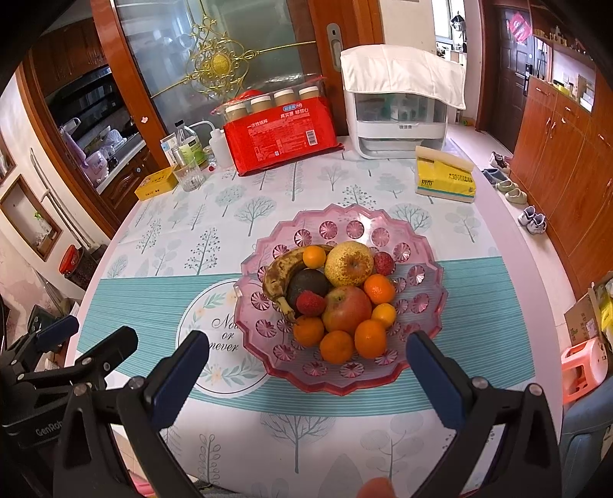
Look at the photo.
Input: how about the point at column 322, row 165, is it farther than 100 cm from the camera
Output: nope
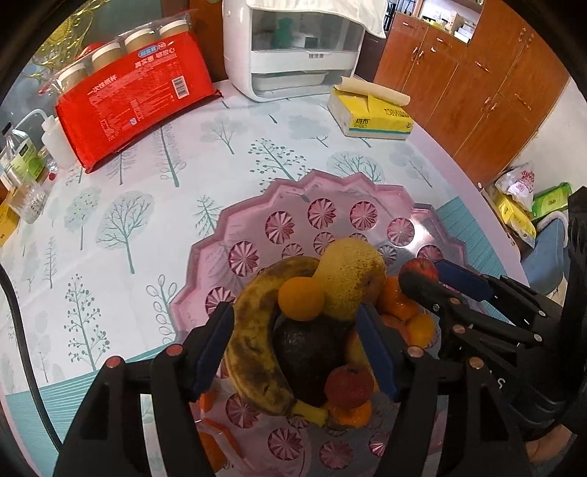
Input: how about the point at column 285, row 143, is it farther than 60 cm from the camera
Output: nope
